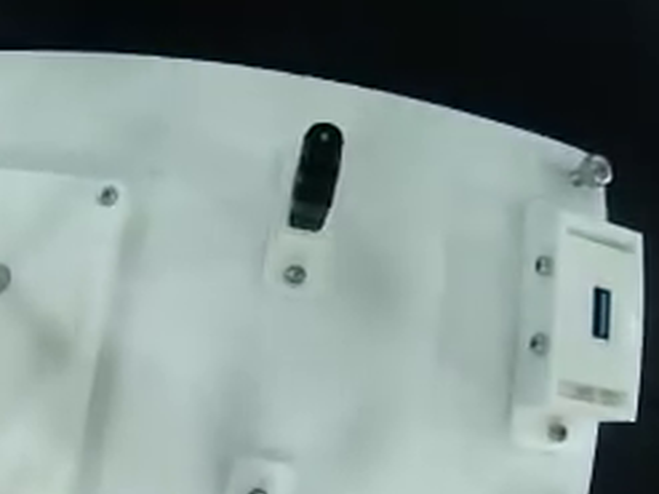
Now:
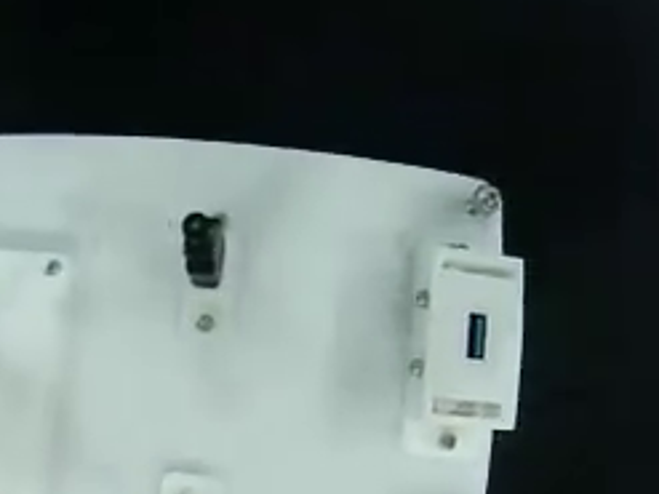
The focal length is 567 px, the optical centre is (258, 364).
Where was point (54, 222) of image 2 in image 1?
[111, 146]
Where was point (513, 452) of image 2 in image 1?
[615, 450]
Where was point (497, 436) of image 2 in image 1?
[603, 430]
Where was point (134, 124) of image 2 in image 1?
[210, 50]
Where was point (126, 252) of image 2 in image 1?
[199, 186]
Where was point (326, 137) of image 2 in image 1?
[427, 86]
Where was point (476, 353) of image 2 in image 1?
[601, 332]
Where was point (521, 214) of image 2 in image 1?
[623, 194]
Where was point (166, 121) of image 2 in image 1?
[248, 50]
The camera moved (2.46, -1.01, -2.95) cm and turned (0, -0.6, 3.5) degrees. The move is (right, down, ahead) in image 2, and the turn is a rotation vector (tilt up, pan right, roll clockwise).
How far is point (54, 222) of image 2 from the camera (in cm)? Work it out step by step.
Same point in image 1: (111, 146)
Lens distortion: too large to triangulate
Depth by eye: about 17.2 cm
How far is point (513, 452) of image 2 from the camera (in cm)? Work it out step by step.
Same point in image 1: (615, 450)
Lens distortion: too large to triangulate
Depth by eye: about 17.2 cm
